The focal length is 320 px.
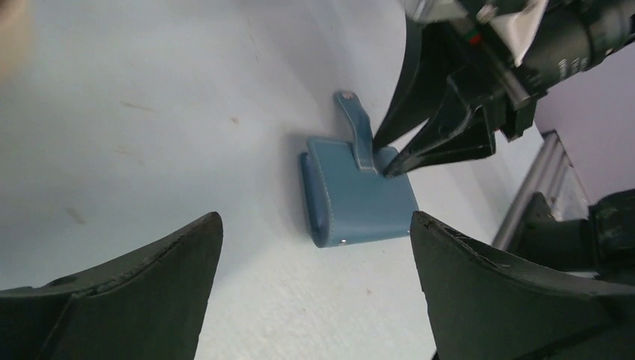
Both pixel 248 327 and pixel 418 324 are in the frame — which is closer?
pixel 248 327

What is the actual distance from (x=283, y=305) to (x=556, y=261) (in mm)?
348

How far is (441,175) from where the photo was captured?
13.69 inches

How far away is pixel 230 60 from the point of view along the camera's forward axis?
225 mm

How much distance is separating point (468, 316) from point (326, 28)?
0.273m

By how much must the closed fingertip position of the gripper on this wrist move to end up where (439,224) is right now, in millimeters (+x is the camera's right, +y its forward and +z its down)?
(48, -25, -1)

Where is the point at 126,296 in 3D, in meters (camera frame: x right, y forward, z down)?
(-0.045, 0.075, 0.027)

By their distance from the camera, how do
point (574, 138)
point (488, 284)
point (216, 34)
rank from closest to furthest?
point (488, 284)
point (216, 34)
point (574, 138)

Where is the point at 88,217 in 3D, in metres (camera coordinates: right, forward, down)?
(-0.113, 0.156, 0.018)

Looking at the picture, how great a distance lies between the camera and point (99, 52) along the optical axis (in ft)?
0.578

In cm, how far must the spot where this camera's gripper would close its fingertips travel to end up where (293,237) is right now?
7.6

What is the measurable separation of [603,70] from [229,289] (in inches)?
26.52

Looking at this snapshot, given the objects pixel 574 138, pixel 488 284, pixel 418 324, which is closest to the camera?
pixel 488 284

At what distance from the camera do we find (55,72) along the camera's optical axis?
162mm

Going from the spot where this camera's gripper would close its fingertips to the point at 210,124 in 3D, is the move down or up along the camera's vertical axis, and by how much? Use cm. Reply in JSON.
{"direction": "up", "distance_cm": 5.4}

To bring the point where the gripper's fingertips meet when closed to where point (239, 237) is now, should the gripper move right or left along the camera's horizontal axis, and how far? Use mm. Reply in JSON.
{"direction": "left", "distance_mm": 48}

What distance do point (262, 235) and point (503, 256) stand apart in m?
0.147

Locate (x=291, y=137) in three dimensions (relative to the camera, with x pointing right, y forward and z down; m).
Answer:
(-0.021, 0.241, -0.032)

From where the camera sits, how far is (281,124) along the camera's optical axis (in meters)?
0.238

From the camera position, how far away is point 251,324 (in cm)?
19.0

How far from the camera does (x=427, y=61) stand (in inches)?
7.51

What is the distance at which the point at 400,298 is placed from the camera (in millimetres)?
267

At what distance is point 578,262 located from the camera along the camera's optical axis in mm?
360

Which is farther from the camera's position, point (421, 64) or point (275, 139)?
point (275, 139)

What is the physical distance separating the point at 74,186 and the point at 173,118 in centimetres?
6.3

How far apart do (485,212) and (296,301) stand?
28.0 centimetres

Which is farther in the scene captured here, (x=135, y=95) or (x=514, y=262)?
(x=135, y=95)
